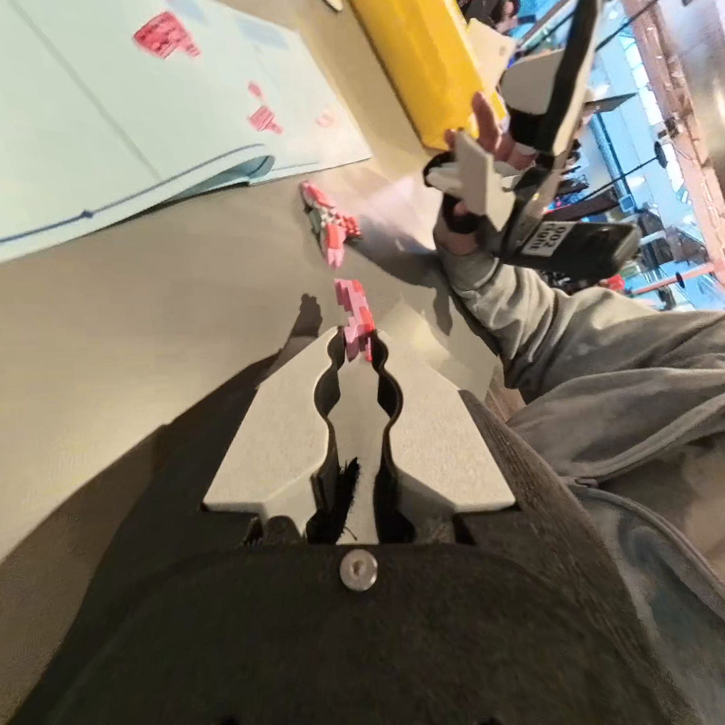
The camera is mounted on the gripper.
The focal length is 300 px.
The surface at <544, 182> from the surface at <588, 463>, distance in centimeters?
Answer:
25 centimetres
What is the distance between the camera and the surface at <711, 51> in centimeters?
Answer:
369 centimetres
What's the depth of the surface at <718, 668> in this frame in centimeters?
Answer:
18 centimetres
